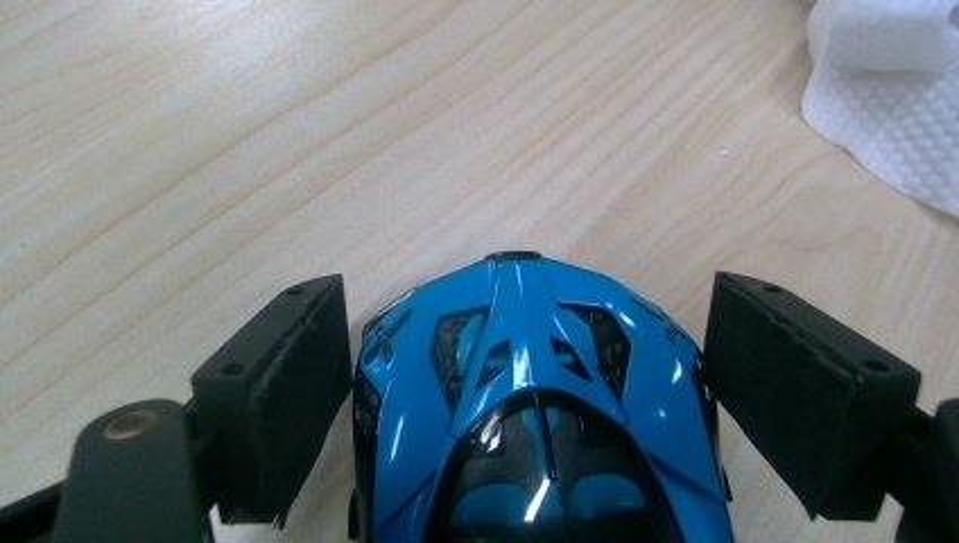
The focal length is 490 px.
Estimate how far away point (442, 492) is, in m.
0.072
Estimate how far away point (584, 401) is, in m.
0.078
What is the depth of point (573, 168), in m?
0.133
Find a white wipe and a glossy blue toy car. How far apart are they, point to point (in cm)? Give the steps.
White wipe: pixel (880, 100), depth ≈ 14.1 cm
Glossy blue toy car: pixel (534, 406), depth ≈ 7.8 cm
Offset in the image plane ≈ 12.9 cm
Depth offset = 14.1 − 7.8 = 6.3 cm
Total distance = √(offset in the image plane² + depth offset²) = √(12.9² + 6.3²) = 14.4 cm
